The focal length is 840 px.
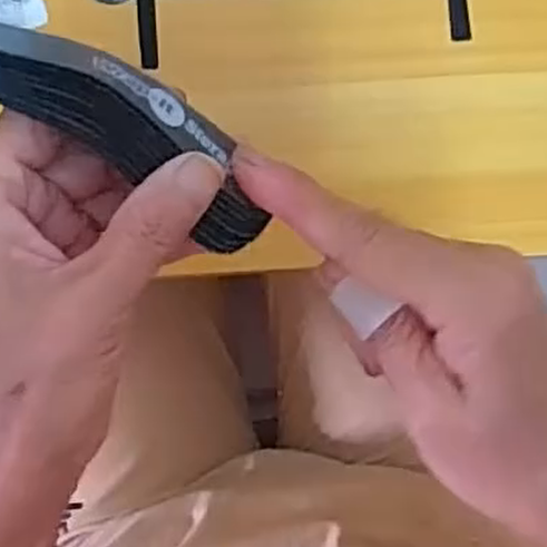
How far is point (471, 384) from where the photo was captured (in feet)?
0.767

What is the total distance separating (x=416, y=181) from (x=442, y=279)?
204mm

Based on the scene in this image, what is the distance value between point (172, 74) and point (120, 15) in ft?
0.134

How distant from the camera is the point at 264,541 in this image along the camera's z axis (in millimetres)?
391

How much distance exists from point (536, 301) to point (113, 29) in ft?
0.903

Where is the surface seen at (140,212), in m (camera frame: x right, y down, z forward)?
(-0.036, -0.017, 0.228)

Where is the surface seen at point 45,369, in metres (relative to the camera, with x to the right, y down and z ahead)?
(-0.058, 0.024, 0.215)

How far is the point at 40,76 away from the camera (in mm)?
223

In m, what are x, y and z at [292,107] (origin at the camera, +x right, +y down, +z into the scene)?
(0.009, -0.086, 0.428)

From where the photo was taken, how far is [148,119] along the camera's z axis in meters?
0.231

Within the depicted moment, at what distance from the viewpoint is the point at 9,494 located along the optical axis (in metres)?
0.224

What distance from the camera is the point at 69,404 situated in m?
0.220

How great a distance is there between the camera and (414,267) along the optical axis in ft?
0.766

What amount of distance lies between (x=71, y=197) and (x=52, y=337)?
5.6 cm

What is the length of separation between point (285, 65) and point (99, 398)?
0.828 feet

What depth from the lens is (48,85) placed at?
0.225 m

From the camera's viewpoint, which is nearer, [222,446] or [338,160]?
[338,160]

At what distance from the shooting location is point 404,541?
1.255 feet

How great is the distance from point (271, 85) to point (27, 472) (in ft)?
0.860
